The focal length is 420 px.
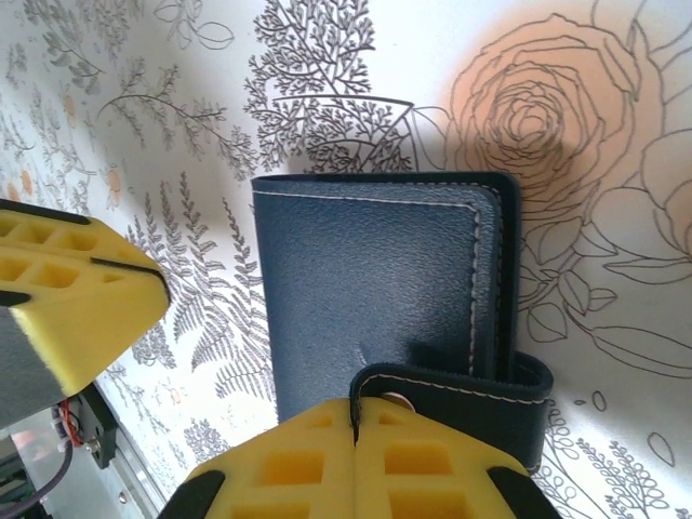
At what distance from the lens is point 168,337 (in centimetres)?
22.4

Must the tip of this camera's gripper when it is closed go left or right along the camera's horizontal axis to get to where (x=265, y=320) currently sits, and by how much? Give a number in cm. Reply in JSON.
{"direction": "left", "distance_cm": 3.3}

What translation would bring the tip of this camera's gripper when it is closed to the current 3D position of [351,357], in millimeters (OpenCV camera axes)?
(0, -10, 16)

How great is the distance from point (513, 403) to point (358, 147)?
0.072 meters

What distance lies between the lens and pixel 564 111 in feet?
0.263

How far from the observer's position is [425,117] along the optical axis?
99mm

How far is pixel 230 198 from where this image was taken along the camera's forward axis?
0.156 meters

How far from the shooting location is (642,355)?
0.267 ft

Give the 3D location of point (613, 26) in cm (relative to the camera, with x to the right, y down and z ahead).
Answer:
(4.6, -4.0, 7.2)

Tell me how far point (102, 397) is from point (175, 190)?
0.243 metres

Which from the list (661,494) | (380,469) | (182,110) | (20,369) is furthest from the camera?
(182,110)

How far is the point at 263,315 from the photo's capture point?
0.162m

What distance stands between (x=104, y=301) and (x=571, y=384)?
0.412ft

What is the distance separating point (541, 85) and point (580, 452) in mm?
80

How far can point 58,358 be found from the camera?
0.118m

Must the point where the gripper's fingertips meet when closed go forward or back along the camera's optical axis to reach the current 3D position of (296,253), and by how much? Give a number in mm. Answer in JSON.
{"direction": "forward", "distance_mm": 20}

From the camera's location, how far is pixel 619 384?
0.281 ft

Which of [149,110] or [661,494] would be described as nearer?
[661,494]

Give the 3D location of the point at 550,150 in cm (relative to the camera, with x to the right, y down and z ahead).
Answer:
(4.0, -2.1, 8.3)

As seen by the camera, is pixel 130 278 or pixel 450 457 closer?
pixel 450 457

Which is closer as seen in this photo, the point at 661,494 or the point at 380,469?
the point at 380,469

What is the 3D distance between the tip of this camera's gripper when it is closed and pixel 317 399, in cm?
3.3

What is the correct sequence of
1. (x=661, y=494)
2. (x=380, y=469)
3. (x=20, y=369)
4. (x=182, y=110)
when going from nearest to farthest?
(x=380, y=469)
(x=661, y=494)
(x=20, y=369)
(x=182, y=110)

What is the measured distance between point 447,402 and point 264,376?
10.3 cm

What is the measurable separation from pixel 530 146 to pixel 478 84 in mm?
17

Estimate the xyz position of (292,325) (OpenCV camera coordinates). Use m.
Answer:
(-0.016, 0.019, 0.123)

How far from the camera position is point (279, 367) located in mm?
134
